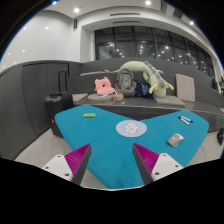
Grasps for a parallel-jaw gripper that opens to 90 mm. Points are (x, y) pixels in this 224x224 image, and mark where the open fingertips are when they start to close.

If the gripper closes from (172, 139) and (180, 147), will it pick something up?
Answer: No

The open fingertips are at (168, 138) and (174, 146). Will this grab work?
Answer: Yes

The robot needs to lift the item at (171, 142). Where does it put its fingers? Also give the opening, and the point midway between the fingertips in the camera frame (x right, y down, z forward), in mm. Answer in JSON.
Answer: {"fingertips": [[168, 138], [180, 142]], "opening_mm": 89, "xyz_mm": [340, 157, 364]}

